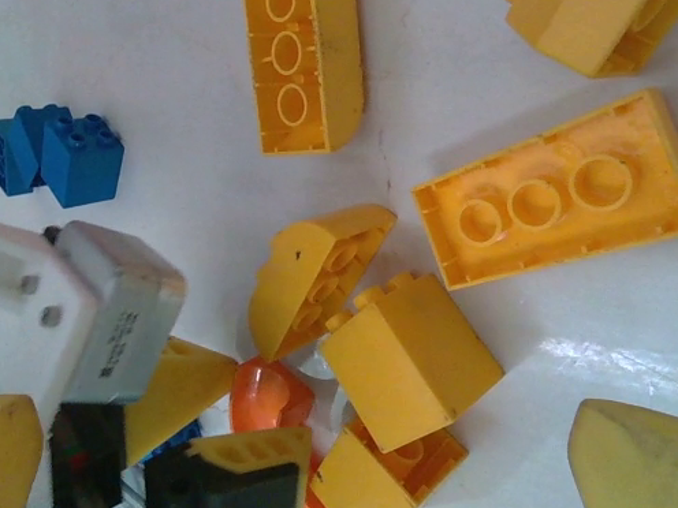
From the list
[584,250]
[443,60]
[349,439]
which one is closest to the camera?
[584,250]

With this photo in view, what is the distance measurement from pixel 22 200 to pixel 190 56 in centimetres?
27.9

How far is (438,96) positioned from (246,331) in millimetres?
145

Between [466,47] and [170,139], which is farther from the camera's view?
[170,139]

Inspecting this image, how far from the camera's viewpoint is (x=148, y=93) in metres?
0.259

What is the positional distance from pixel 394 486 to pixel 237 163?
13.9 centimetres

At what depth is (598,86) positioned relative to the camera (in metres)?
0.130

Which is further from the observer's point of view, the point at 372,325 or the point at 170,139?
the point at 170,139

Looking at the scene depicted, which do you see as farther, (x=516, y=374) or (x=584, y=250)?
(x=516, y=374)

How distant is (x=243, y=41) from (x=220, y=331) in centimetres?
13.9

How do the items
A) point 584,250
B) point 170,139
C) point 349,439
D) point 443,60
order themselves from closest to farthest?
1. point 584,250
2. point 443,60
3. point 349,439
4. point 170,139

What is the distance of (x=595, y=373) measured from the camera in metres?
0.149

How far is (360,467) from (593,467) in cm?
9.5

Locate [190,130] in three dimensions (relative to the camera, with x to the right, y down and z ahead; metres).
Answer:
(-0.069, -0.058, 0.243)

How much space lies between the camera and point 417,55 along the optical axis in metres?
0.159

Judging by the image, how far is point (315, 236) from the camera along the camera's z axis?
16.2cm

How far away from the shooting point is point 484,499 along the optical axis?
18.5 cm

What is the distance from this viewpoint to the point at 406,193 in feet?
0.571

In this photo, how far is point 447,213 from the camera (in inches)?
6.16

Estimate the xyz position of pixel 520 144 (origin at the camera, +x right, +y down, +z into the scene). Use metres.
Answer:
(0.044, -0.027, 0.133)

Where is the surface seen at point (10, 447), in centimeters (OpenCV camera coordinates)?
(-5.3, 3.1, 8.4)

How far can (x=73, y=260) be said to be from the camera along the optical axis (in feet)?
0.479

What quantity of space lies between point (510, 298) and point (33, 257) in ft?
0.451
